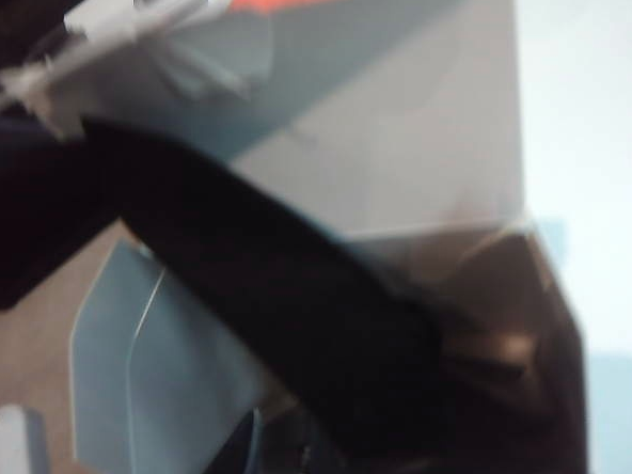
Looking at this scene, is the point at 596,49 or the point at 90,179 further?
the point at 596,49

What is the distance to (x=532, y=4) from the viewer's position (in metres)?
0.41

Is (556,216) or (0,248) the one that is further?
(556,216)

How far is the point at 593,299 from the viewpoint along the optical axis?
280mm

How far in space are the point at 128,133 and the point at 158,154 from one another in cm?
1.5

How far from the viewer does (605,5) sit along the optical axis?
1.238 feet

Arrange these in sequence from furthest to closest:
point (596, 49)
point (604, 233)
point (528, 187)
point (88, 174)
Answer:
1. point (596, 49)
2. point (528, 187)
3. point (604, 233)
4. point (88, 174)

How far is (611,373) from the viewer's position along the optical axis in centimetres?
25.9

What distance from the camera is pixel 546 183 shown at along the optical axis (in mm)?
326

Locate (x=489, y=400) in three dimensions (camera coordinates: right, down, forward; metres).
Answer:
(0.095, 0.090, 0.265)

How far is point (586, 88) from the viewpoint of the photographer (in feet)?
1.14

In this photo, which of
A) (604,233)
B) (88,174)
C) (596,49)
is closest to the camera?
(88,174)

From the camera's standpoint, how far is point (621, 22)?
364 mm

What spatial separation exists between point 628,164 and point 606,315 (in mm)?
104

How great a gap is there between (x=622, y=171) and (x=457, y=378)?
172 millimetres

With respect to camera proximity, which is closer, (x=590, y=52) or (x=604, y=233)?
(x=604, y=233)

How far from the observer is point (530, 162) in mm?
337

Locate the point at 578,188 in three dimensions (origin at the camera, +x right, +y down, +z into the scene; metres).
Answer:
(0.171, -0.032, 0.315)

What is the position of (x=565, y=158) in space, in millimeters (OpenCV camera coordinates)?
(170, -53, 329)

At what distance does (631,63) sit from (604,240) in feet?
0.48

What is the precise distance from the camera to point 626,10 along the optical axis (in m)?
0.37

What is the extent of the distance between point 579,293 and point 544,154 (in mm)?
104

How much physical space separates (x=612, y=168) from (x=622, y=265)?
7.0 cm
